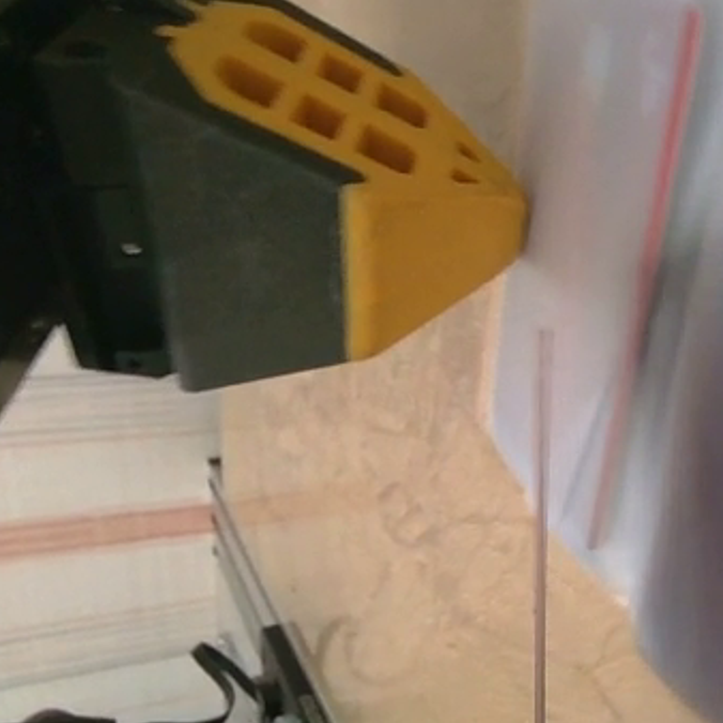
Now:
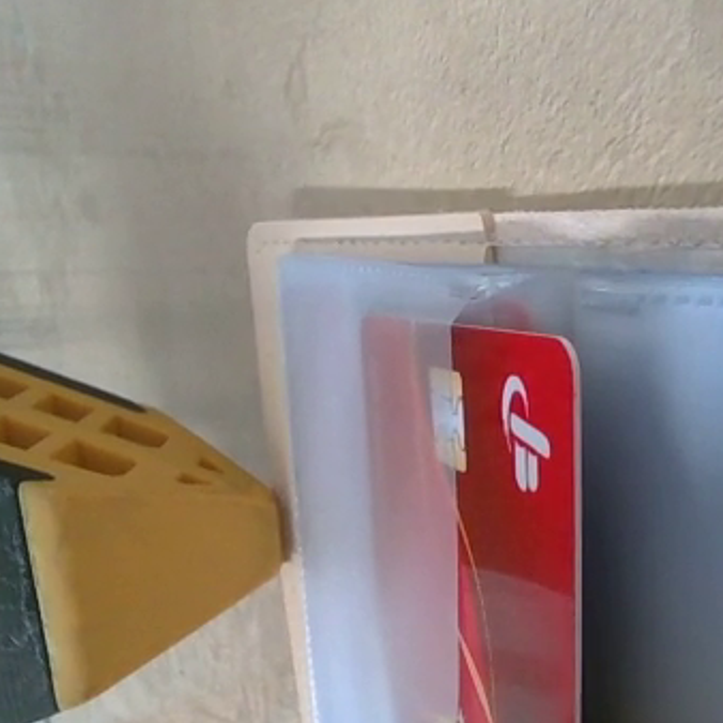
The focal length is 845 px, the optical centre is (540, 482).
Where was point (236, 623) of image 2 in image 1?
[420, 338]
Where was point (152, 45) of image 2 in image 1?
out of view
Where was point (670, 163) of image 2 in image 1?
out of view
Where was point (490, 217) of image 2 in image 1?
out of view
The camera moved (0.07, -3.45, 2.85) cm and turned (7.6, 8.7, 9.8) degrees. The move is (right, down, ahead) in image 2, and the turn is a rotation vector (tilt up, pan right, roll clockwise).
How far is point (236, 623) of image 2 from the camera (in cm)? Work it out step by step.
In image 1: (420, 338)
Lens distortion: small
Without the rotation = (420, 338) rotated by (-7.6, -8.7, -9.8) degrees = (274, 482)
Disparity in y = 482 - 623 = -141 px
Pixels from centre = 482 - 482 = 0 px
Depth = (focal length * move down - pixels from centre * move ahead) / disparity = (845 * (-3.45) - 0 * 2.85) / (-141) = (-2915.25 - 0) / (-141) = -2915.25 / (-141) = 20.7 cm
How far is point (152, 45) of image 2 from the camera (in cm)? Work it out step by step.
In image 1: out of view, so can't triangulate
Estimated depth: about 18.0 cm
